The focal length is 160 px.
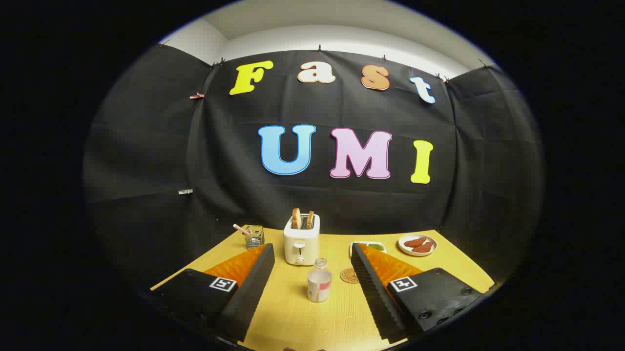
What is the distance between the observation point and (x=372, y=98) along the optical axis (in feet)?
2.655

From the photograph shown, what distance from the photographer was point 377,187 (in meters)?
0.855

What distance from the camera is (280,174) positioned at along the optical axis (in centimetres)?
84.2

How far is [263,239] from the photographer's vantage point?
2.116ft

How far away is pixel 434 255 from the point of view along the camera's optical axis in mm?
490

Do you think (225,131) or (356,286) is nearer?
(356,286)

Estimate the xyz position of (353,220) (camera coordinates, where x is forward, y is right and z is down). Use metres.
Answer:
(0.873, 0.209, 0.254)

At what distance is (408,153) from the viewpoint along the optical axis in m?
0.840

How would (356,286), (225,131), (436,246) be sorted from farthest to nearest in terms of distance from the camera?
1. (225,131)
2. (436,246)
3. (356,286)

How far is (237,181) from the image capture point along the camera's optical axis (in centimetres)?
82.4

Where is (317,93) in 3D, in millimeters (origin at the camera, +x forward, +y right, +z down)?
(802, 1, -589)

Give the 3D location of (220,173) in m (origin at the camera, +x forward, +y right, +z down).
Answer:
(0.819, -0.571, -0.058)

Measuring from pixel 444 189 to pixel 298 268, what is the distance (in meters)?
1.081

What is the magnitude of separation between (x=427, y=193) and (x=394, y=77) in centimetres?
94.2

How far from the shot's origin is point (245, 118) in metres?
0.807

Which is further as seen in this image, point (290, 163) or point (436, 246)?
point (290, 163)

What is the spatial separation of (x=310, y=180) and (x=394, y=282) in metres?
0.789

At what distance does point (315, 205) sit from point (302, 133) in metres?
0.455

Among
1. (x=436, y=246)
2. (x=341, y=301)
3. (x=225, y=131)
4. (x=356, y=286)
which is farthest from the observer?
(x=225, y=131)

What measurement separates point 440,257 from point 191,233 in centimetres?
140.0

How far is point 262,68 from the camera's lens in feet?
2.521

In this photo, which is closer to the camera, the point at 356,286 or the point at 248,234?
the point at 356,286

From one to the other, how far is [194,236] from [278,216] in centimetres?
64.5
